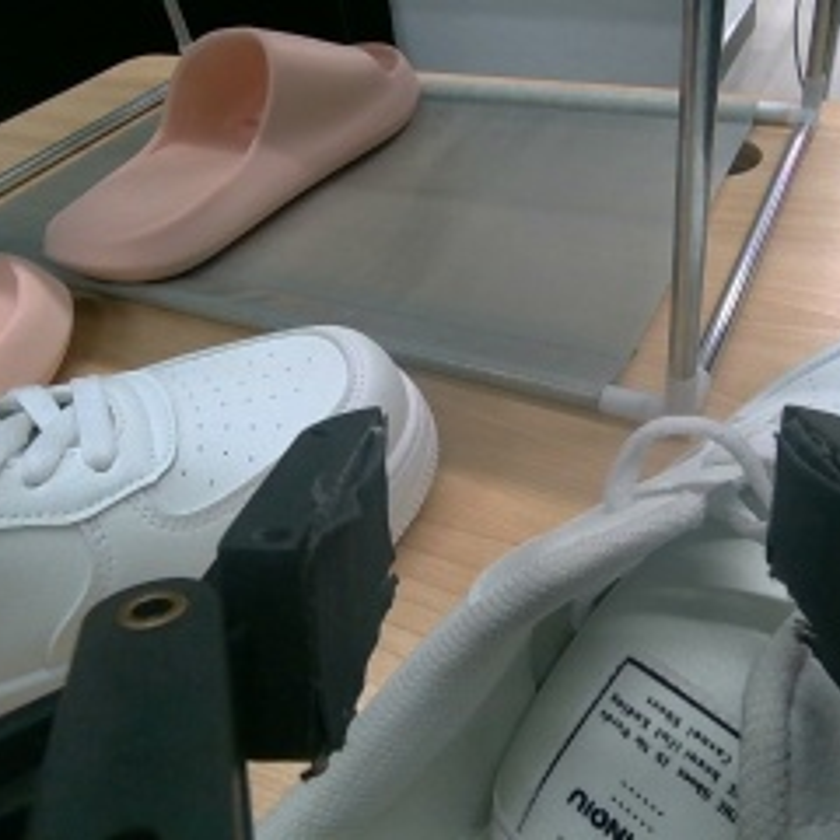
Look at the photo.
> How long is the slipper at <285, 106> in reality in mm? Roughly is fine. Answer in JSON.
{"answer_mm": 213}
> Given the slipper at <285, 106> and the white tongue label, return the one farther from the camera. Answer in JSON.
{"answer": "slipper"}
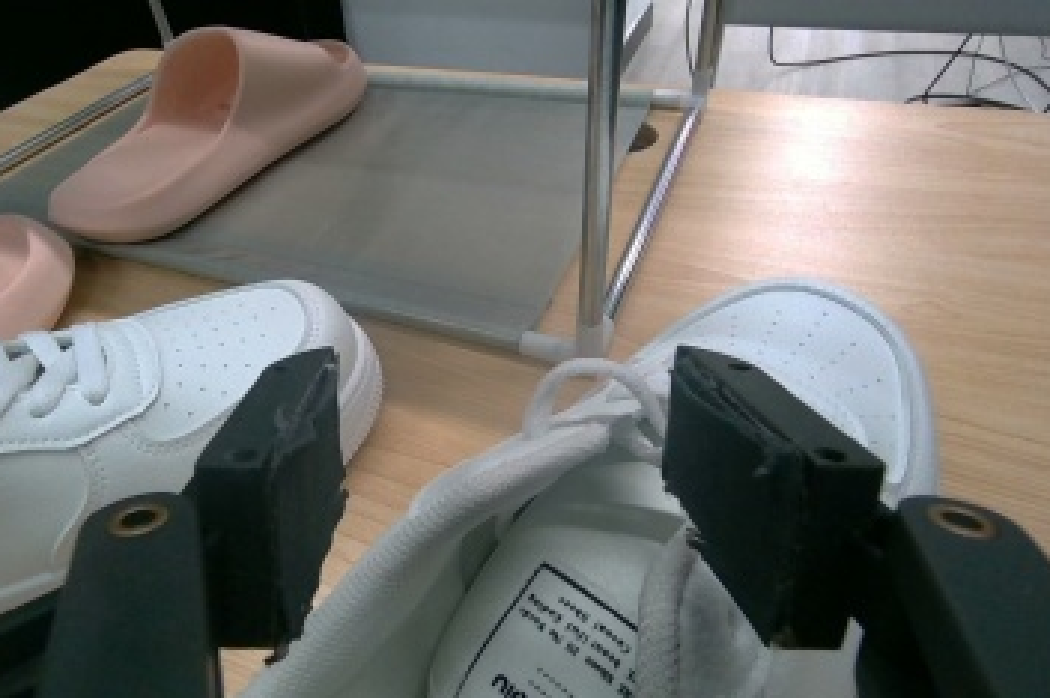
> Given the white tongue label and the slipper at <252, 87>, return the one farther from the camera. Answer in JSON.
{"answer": "slipper"}
